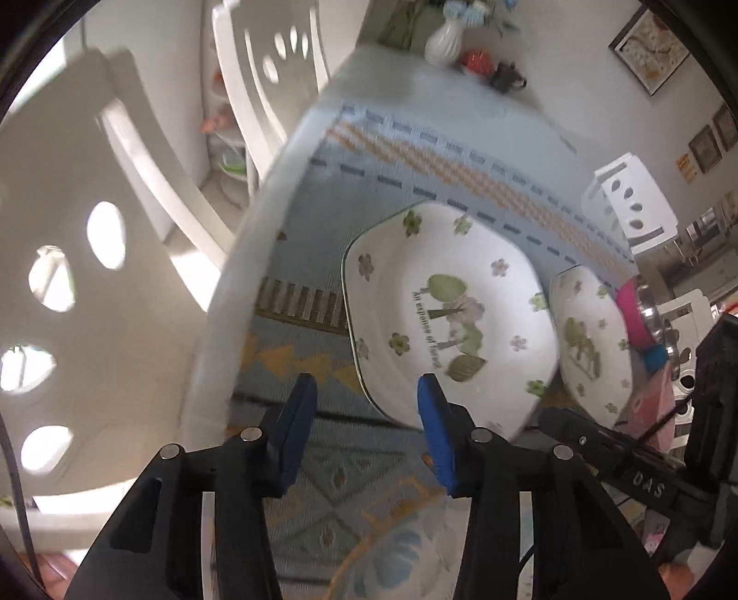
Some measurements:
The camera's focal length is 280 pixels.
### I want the depth gap: how far behind pixel (298, 250) is pixel (250, 188) in centimeters? Round it. Leave out the unit.
73

### From where this photo was taken, how far away is pixel (603, 242) in centimeters? Round it. Leave out the unit.
40

### I'm trying to tell which is farther from the camera, pixel (216, 176) or pixel (381, 159).
pixel (216, 176)

### Compare the depth of pixel (400, 379) and pixel (500, 243); which is closer to the camera?
pixel (400, 379)

### How far off is pixel (250, 188) from pixel (500, 243) in centimeters? Round it. Leave out the unit.
98

